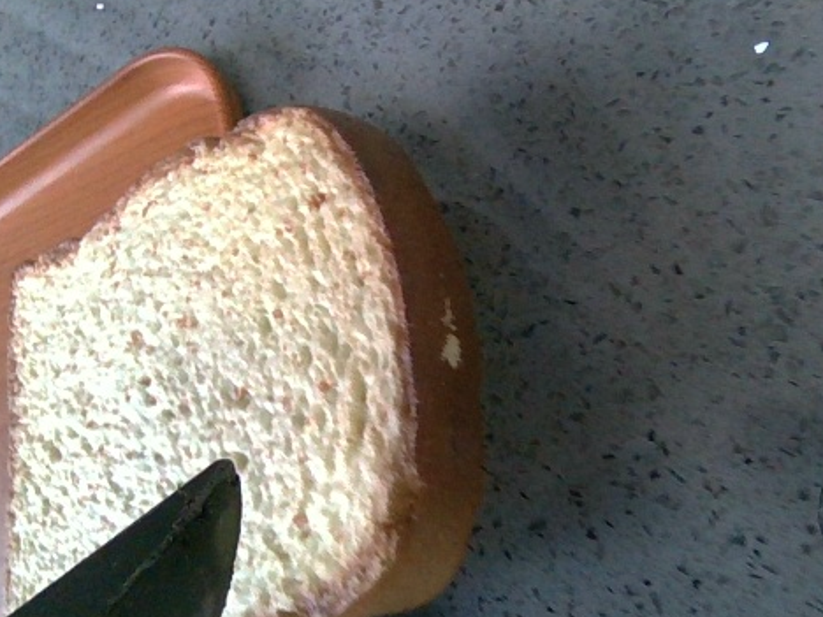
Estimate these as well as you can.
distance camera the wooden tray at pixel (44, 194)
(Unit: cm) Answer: I'd estimate 23.1cm.
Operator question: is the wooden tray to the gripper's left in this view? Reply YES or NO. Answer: YES
